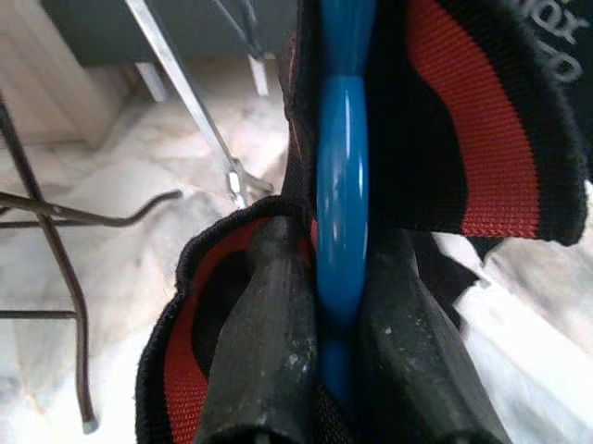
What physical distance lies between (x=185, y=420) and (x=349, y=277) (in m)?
0.04

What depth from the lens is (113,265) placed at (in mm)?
926

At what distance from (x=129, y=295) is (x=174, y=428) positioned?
894 mm

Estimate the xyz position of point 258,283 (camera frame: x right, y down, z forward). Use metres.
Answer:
(-0.008, 0.011, 0.066)

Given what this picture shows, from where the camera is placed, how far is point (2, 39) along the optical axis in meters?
0.94

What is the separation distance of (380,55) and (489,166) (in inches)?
1.19

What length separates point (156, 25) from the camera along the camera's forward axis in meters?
0.45

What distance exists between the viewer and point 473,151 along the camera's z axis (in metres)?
0.07

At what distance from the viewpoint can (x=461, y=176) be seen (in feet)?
0.22

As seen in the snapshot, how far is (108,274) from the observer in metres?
0.91

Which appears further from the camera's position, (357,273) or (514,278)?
(514,278)

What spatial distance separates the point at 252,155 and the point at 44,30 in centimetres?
64.1

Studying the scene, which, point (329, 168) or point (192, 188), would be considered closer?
point (329, 168)

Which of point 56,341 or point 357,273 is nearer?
point 357,273

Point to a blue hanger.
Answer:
(341, 175)

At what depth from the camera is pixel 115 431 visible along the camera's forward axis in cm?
71.1

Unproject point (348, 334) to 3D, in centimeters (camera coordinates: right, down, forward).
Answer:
(0.8, 2.0, 6.6)

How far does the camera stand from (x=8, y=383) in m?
0.79
